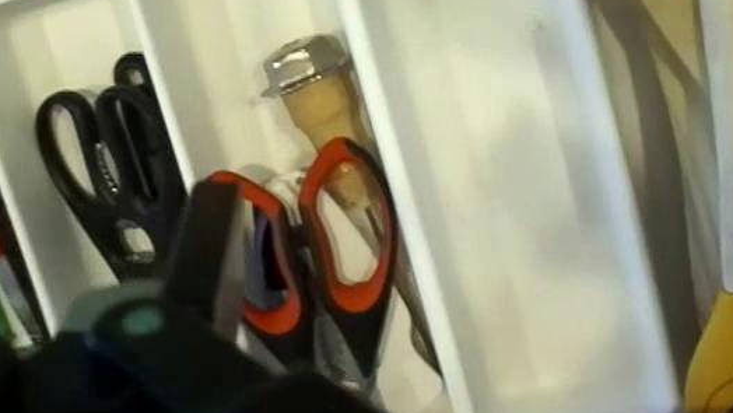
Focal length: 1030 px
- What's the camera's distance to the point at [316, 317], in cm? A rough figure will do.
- roughly 49 cm
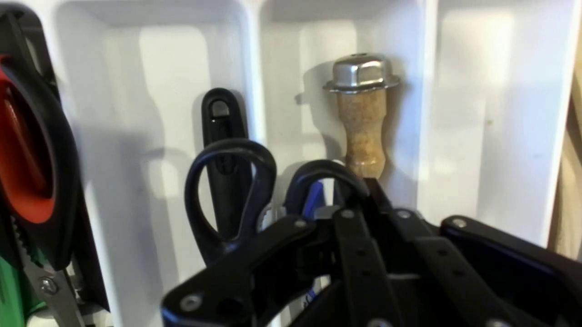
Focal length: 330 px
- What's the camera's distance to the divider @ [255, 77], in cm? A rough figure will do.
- roughly 17 cm
